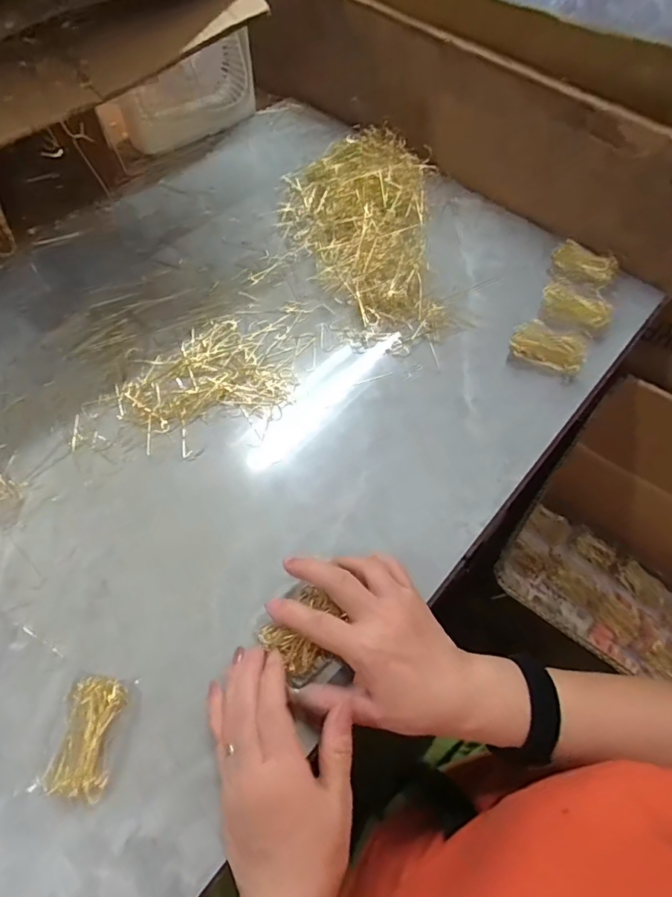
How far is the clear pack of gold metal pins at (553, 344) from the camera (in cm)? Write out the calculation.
Edges: (512, 335), (584, 361)
Real span ≈ 7.9 cm
Span in the image = √((584 − 512)² + (361 − 335)²) = 77 px
Focal length ≈ 500 px
Distance = focal length × real span / span in the image = 500 × 7.9 / 77 = 51.3 cm
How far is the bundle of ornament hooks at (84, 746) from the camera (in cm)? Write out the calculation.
Edges: (107, 677), (68, 800)
Real span ≈ 8.7 cm
Span in the image = √((107 − 68)² + (800 − 677)²) = 129 px
Distance = focal length × real span / span in the image = 500 × 8.7 / 129 = 33.7 cm
